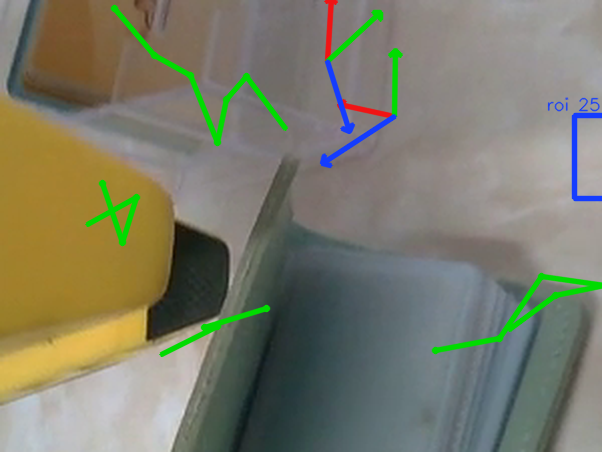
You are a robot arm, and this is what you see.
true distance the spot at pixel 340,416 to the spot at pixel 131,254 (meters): 0.08
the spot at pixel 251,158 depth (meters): 0.26
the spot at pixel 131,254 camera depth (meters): 0.10
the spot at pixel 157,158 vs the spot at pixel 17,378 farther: spot at pixel 157,158
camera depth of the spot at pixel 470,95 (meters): 0.20
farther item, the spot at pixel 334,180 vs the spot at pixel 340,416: spot at pixel 334,180
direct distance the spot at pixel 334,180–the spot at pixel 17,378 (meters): 0.11
